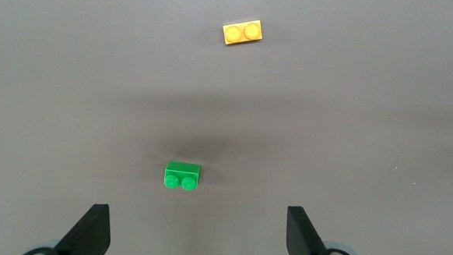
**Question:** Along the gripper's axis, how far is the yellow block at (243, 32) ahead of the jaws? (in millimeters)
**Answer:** Still 362 mm.

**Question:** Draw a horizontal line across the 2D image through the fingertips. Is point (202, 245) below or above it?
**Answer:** In the 2D image, point (202, 245) is below the fingertips.

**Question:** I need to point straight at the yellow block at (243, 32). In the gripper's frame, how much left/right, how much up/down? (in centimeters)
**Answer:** Shift 5.1 cm right and 14.3 cm up.

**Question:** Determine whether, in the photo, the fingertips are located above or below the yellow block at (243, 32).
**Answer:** The fingertips appear below the yellow block at (243, 32) in the photo.

